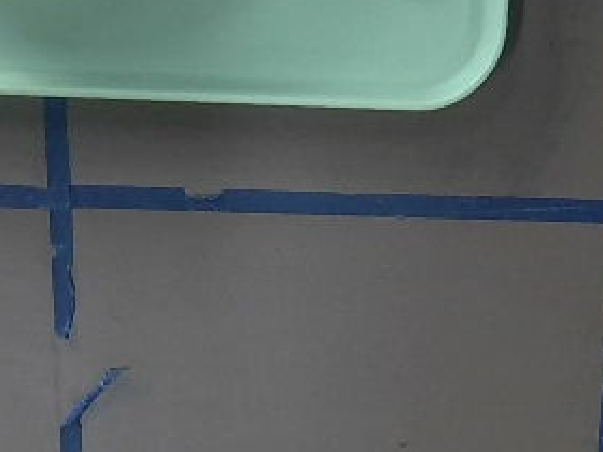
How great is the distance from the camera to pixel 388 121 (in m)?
0.420

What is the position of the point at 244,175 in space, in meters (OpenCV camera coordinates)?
(-0.024, -0.021, 0.431)

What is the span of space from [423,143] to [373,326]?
82mm

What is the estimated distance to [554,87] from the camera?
0.410 metres

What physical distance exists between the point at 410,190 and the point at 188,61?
10.6 centimetres

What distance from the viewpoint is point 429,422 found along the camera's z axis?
0.439m

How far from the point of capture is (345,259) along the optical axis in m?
0.432

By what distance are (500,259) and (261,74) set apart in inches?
4.98

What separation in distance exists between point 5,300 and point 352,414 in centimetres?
16.1

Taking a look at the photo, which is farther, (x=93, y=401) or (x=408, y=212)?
(x=93, y=401)

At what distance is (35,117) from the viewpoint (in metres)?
0.439

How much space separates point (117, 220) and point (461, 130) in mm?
152

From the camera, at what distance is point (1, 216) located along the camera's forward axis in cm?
44.7

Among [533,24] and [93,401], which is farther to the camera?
[93,401]

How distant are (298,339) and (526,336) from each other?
0.329ft

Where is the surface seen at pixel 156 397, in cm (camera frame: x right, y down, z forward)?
(-6.5, 7.7, 45.2)

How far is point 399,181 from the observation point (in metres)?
0.424

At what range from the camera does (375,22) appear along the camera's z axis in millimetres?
414

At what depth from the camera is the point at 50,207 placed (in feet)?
1.455

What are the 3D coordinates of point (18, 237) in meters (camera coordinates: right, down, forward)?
(-0.122, 0.006, 0.447)
